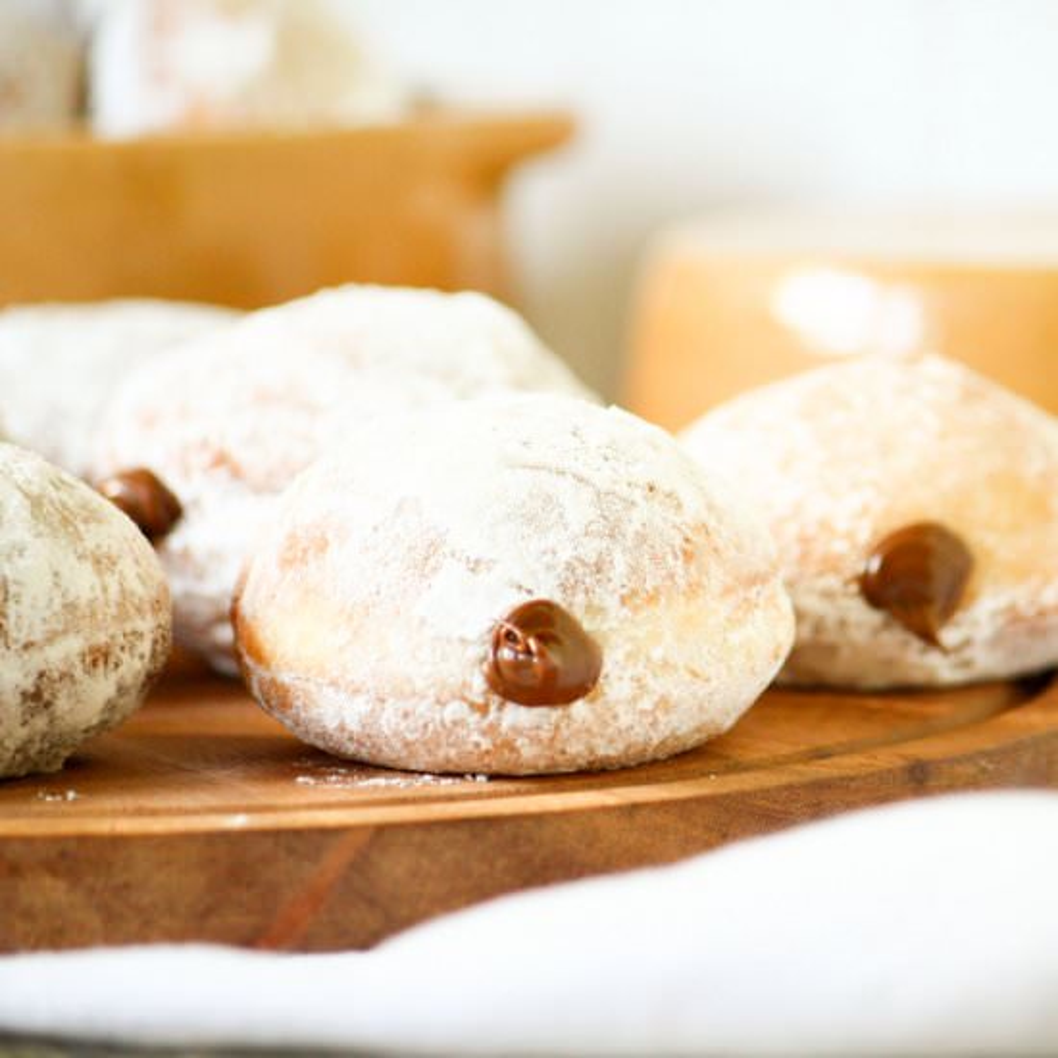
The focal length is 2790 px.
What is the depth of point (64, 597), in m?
0.412
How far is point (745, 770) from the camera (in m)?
0.427
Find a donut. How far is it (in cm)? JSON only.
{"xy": [510, 595], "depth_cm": 41.5}
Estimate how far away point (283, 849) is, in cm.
39.0
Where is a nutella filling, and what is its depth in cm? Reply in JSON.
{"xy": [918, 578], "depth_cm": 46.8}
